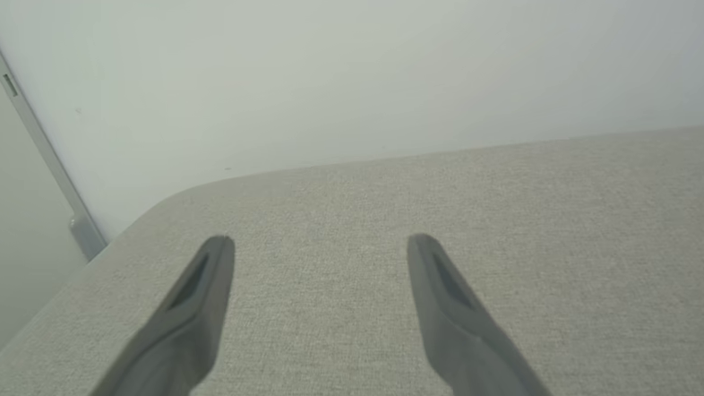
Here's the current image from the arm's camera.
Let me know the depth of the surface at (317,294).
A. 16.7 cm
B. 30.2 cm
B.
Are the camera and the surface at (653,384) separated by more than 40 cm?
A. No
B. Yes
A.
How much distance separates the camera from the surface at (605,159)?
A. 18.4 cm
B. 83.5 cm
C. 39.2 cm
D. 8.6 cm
C.
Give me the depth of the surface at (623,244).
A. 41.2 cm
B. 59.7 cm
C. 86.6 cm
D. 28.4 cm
D.
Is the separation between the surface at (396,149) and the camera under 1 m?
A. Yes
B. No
A.
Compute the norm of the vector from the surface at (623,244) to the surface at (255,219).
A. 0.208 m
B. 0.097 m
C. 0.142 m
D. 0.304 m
D.
